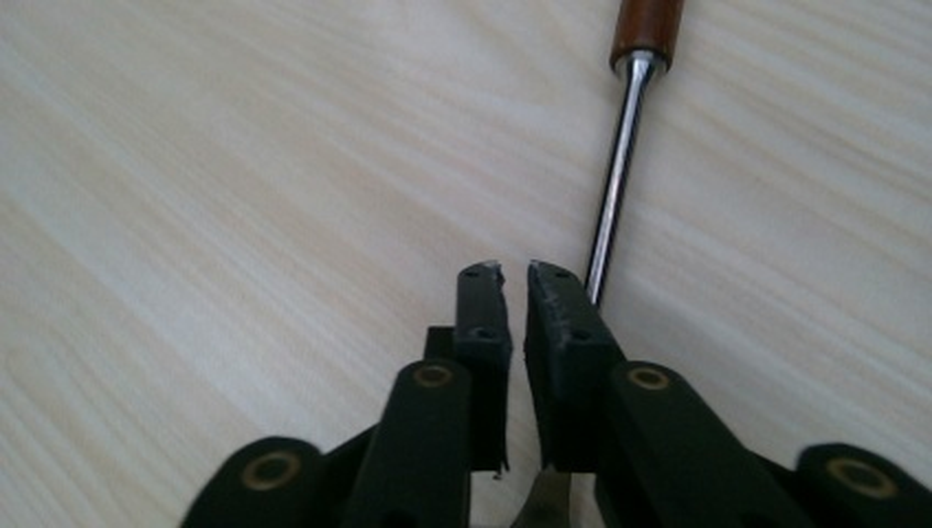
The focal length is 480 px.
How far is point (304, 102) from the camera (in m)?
0.160
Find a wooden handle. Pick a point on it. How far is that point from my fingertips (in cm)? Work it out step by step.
Where the fingertips would meet: at (503, 291), depth ≈ 11.2 cm
Wooden handle: at (645, 36), depth ≈ 13.1 cm
Ahead = object depth - fingertip depth = 13.1 - 11.2 = 1.9 cm
Right of the fingertips ≈ 4.1 cm
Down from the fingertips ≈ -6.9 cm
Straight-line distance = sqrt(ahead^2 + right^2 + down^2) = sqrt(1.9^2 + 4.1^2 + (-6.9)^2) = 8.2 cm
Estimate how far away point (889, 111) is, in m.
0.133
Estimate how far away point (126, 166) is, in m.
0.164
